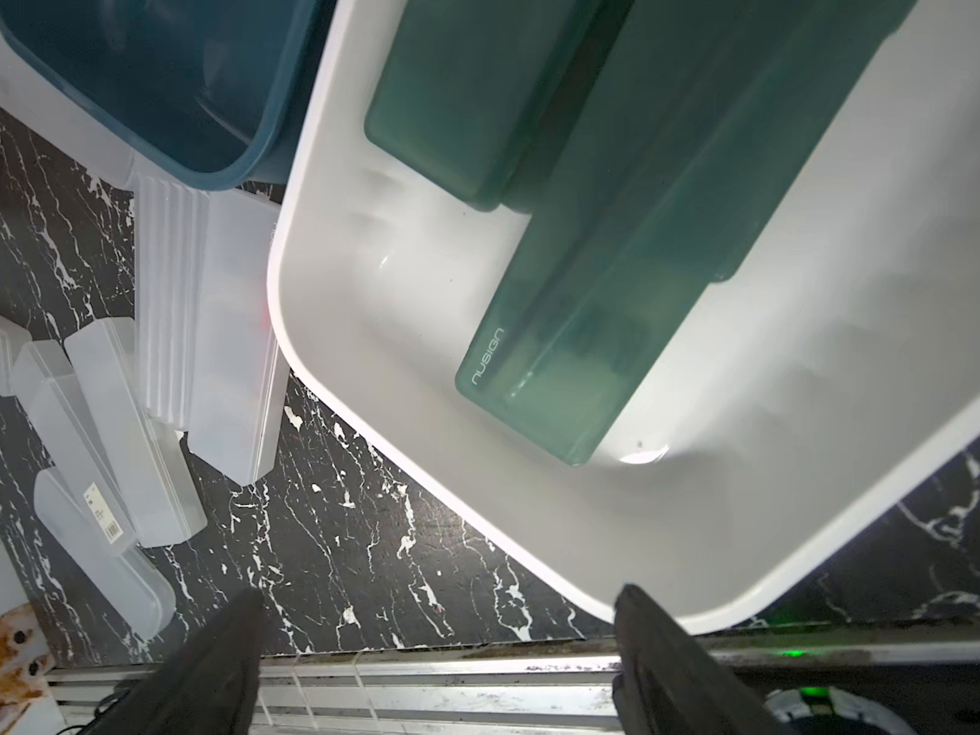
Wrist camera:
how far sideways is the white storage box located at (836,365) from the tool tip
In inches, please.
Should be 6.6 in right.
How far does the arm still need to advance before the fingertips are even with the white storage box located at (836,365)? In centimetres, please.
The white storage box located at (836,365): 9.6 cm.
